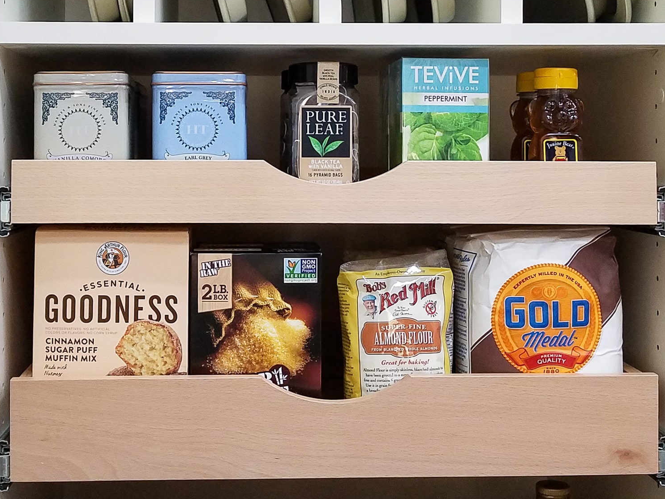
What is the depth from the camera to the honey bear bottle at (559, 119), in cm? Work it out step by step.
Edges: (556, 67), (556, 161)
Real span across the line of sight ≈ 10.0 cm
Span in pixels = 161 - 67 = 94 px
Focal length ≈ 920 px
Distance = focal length * real span / span in pixels = 920 * 10.0 / 94 = 97.9 cm
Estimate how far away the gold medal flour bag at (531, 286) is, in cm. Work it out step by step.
Edges: (455, 300), (621, 300)
Real span across the line of sight ≈ 16.6 cm
Span in pixels = 621 - 455 = 166 px
Distance = focal length * real span / span in pixels = 920 * 16.6 / 166 = 92.0 cm
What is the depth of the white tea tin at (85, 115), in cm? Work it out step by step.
Edges: (34, 115), (137, 115)
Real span across the line of sight ≈ 10.4 cm
Span in pixels = 137 - 34 = 103 px
Distance = focal length * real span / span in pixels = 920 * 10.4 / 103 = 92.9 cm
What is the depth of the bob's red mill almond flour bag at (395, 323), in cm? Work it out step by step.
Edges: (376, 253), (376, 391)
Real span across the line of sight ≈ 13.8 cm
Span in pixels = 391 - 253 = 138 px
Distance = focal length * real span / span in pixels = 920 * 13.8 / 138 = 92.0 cm
